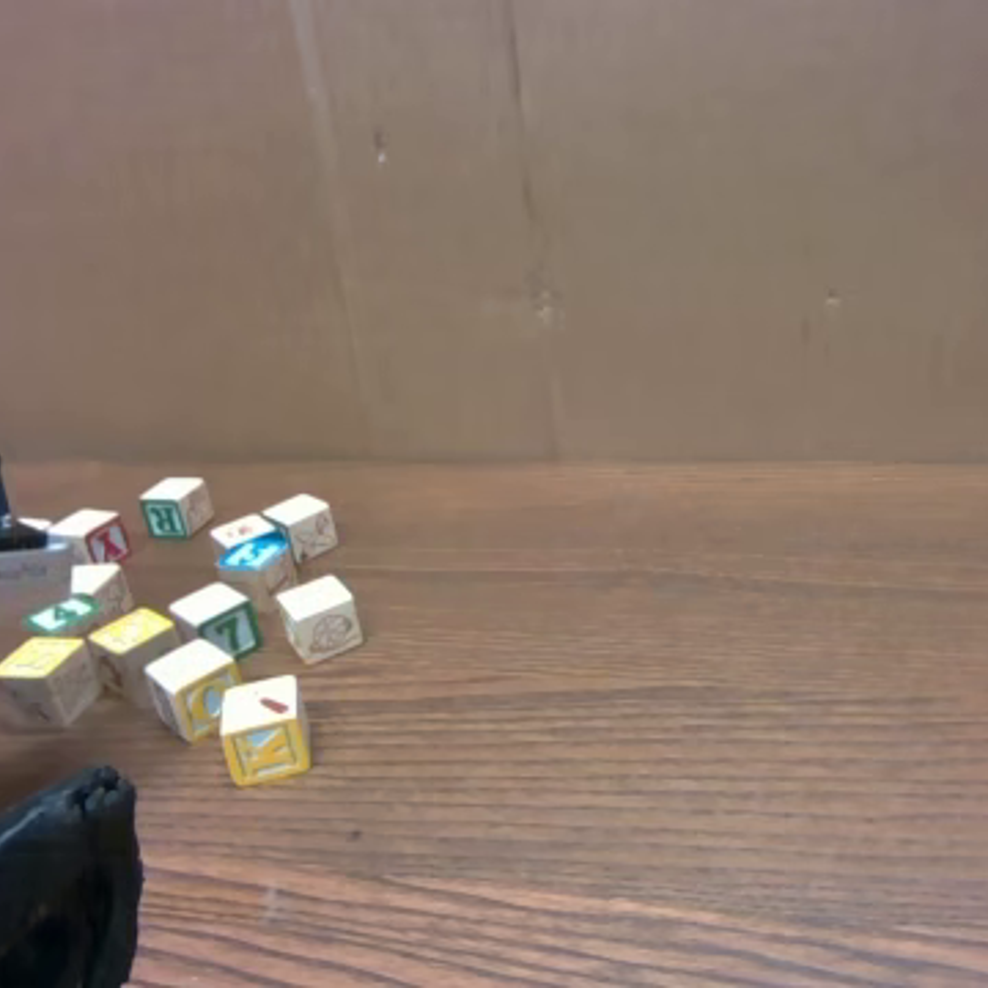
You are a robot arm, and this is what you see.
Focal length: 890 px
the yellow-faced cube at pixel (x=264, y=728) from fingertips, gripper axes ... Left 13.9 cm, down 16.8 cm, forward 21.7 cm
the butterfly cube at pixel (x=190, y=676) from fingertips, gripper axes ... Left 18.4 cm, down 16.8 cm, forward 25.2 cm
